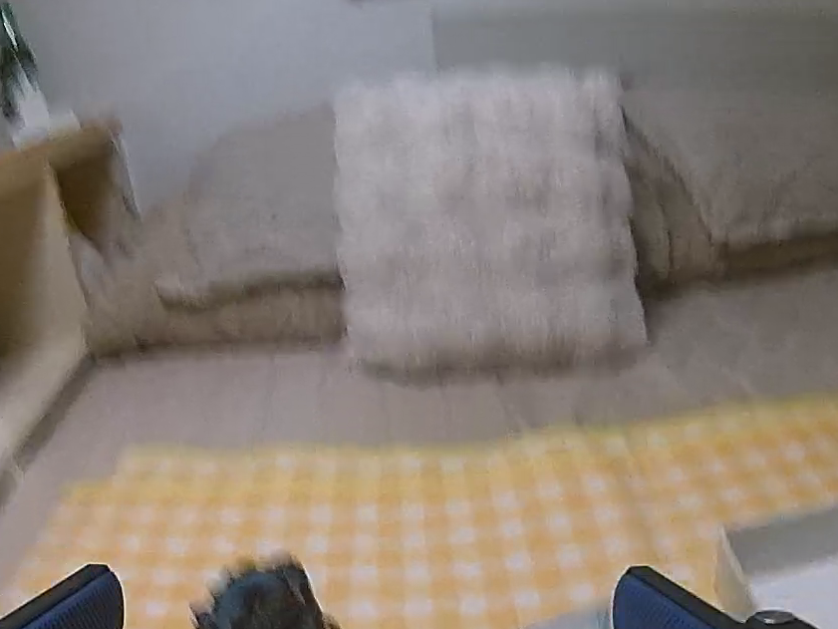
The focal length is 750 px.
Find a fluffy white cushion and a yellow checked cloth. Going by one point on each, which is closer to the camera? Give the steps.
Fluffy white cushion: at (482, 190), depth: about 80.8 cm
Yellow checked cloth: at (432, 550), depth: about 57.5 cm
Depths: 57.5 < 80.8
Answer: yellow checked cloth
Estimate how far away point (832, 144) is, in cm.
95.6
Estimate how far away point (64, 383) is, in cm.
87.3
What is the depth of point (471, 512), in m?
0.613
